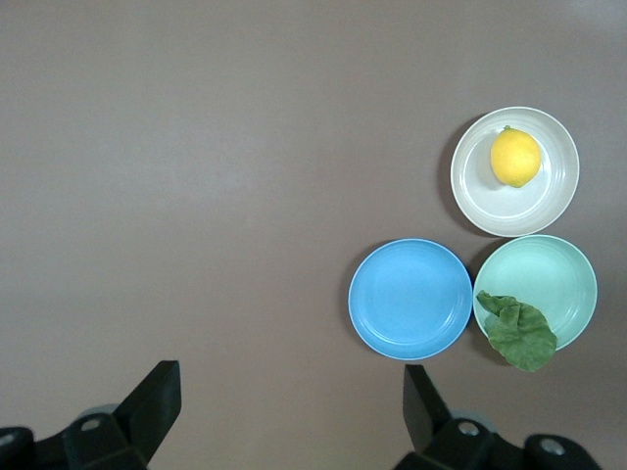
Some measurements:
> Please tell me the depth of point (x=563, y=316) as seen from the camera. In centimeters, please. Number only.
61.9
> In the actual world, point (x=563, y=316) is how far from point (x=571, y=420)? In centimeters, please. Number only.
18.8
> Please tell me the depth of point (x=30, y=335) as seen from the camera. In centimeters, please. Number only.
64.1
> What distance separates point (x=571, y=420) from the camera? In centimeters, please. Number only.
64.5
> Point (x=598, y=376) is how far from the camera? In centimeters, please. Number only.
63.6
